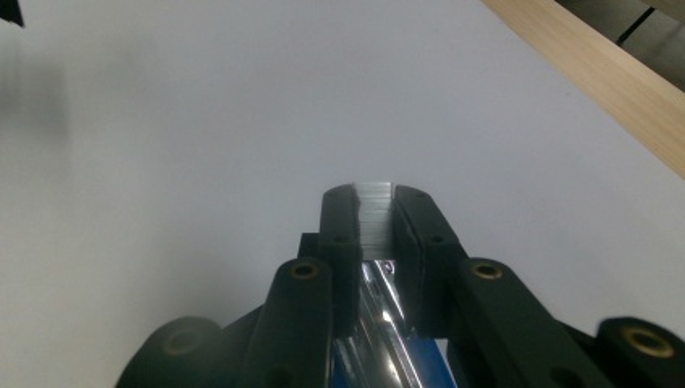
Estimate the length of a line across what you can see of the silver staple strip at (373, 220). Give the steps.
True size ≈ 2.3 cm
Opposite edges: (373, 183), (373, 259)
Size in pixels = 259 − 183 = 76 px
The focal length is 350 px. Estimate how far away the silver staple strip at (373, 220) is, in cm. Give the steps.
Depth = focal length × true size / size in pixels = 350 × 2.3 / 76 = 10.6 cm
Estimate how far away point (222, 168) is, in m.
0.21
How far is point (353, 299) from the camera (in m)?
0.08
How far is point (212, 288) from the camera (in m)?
0.17
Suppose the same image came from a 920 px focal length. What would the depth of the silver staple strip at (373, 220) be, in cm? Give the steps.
Depth = focal length × true size / size in pixels = 920 × 2.3 / 76 = 27.8 cm
